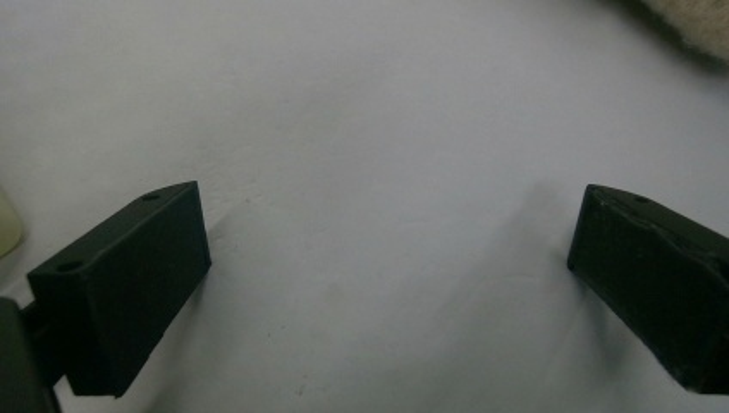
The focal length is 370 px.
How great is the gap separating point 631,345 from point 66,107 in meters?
0.17

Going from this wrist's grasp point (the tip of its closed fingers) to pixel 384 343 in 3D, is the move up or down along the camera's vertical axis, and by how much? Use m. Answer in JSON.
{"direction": "down", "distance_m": 0.031}

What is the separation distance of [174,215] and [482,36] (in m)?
0.12

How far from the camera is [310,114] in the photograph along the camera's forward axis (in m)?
0.12

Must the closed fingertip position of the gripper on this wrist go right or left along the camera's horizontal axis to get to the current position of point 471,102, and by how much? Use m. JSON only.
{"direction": "right", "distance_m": 0.025}

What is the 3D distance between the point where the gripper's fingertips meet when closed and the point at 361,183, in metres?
0.01

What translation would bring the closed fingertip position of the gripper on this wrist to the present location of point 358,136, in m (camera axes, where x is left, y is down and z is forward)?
(0.012, -0.023, 0.002)

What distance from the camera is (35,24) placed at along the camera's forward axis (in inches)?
5.07

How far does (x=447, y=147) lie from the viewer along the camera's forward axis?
0.370 ft

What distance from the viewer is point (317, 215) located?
0.337 ft

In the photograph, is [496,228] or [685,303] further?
[496,228]

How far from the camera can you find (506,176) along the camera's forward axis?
10.9cm

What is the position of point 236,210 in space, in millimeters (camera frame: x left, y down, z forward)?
(35, 1, 103)

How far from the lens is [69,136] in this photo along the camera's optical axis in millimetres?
111

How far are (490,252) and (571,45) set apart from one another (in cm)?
8.7

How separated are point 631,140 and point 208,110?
133 mm

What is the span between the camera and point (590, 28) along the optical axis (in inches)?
5.37

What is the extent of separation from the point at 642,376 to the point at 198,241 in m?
0.11

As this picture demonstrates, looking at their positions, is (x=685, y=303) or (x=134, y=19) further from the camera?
(x=134, y=19)

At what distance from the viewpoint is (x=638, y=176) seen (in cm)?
11.1

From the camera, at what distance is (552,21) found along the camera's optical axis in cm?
13.7

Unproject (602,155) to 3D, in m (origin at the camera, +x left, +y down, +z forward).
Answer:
(-0.073, -0.016, 0.114)

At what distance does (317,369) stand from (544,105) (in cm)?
10.5

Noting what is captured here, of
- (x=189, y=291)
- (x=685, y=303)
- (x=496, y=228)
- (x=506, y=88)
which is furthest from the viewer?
(x=506, y=88)

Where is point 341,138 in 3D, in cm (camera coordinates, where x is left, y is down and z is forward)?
(0.7, -2.1, 11.3)

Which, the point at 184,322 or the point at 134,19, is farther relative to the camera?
the point at 134,19

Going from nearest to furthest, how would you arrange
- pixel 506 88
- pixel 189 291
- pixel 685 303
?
pixel 685 303 → pixel 189 291 → pixel 506 88
